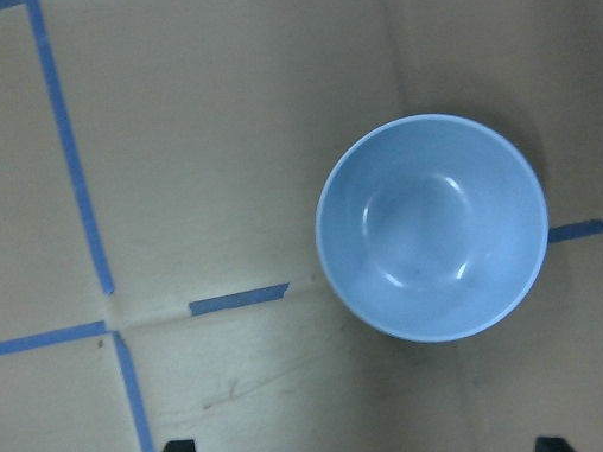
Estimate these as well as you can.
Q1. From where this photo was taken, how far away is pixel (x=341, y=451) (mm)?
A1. ~441 mm

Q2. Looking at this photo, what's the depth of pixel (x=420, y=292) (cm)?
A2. ~38.2 cm

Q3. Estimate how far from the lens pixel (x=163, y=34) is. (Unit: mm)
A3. ~426 mm

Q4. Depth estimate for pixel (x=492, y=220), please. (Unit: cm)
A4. ~37.0 cm

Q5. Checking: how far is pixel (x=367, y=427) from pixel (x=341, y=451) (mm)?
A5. ~30 mm

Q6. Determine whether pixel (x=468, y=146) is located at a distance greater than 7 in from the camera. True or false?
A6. True

